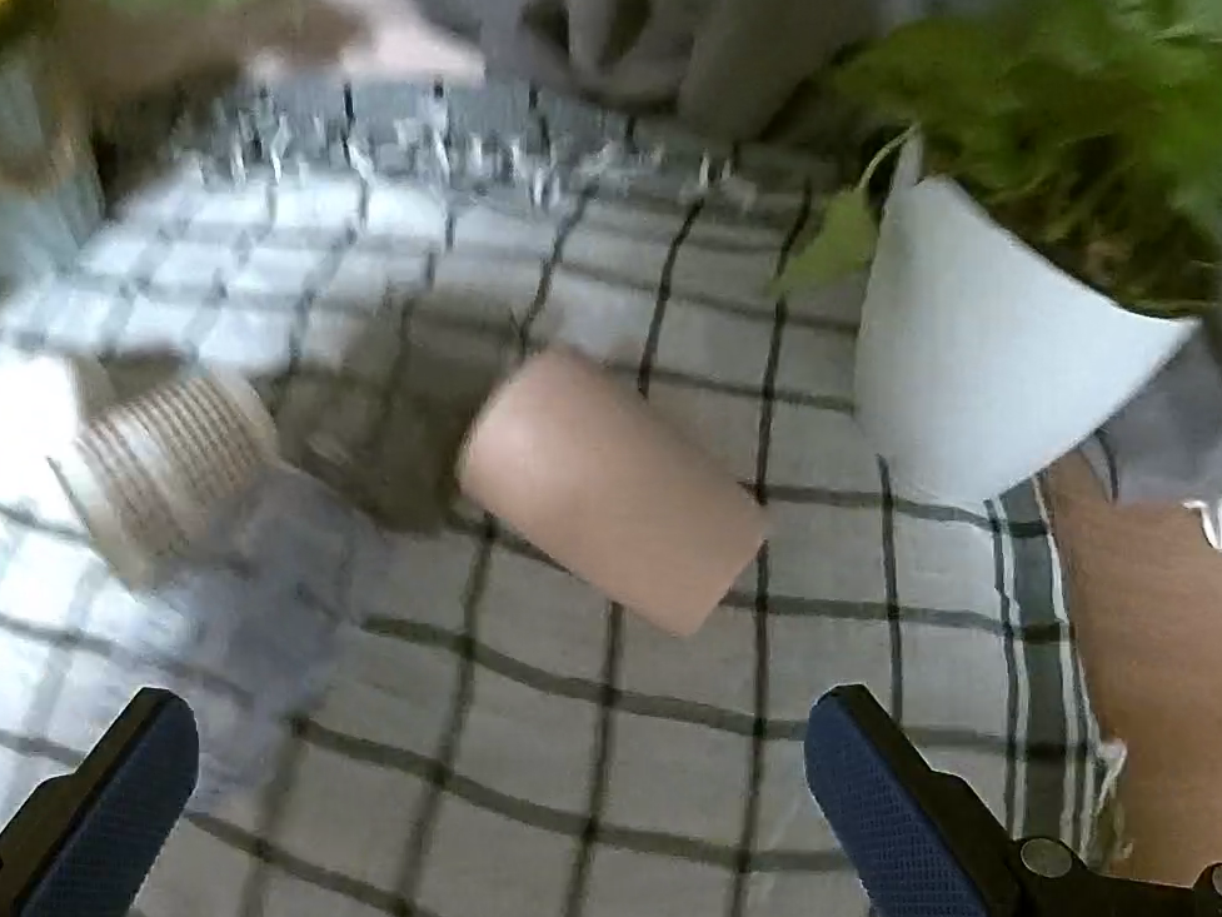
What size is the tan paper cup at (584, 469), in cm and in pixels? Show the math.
Physical size ≈ 10.6 cm
Edges: (489, 401), (736, 579)
Size in the image = sqrt((736 - 489)^2 + (579 - 401)^2) = 304 px
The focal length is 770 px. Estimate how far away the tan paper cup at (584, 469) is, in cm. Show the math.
Depth = focal length * physical size / size in the image = 770 * 10.6 / 304 = 26.8 cm
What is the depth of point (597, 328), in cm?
37.9
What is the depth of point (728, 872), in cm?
24.6
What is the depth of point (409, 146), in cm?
43.5
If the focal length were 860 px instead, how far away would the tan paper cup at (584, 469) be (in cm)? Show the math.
Depth = focal length * physical size / size in the image = 860 * 10.6 / 304 = 30.0 cm
